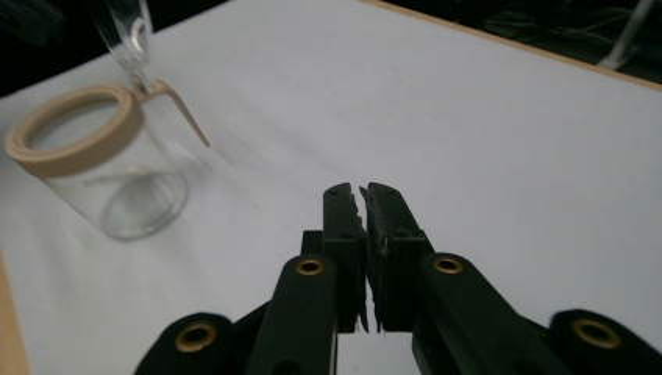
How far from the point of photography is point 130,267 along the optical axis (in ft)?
0.83

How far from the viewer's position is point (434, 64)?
36.9 cm

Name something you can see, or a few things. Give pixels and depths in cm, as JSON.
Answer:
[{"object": "jar", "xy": [105, 160], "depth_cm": 21.2}]

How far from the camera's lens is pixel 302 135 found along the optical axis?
32.3 cm

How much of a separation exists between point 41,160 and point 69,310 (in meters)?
0.11

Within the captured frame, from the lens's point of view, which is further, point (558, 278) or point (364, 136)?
point (364, 136)

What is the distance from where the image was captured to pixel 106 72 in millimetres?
450

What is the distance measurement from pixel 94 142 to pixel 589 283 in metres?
0.31

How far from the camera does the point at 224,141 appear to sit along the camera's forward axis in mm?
332

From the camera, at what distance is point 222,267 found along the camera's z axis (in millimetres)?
244

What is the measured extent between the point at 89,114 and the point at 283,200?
0.15 meters

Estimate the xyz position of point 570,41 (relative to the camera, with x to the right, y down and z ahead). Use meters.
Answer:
(1.037, -0.632, 1.445)

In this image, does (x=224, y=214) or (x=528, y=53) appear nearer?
(x=224, y=214)

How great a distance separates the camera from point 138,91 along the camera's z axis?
23.9cm

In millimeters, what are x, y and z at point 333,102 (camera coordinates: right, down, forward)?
(4, -89, 349)

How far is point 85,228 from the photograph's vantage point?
282mm

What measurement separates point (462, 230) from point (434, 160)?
0.07 metres

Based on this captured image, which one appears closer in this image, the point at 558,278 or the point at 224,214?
the point at 558,278
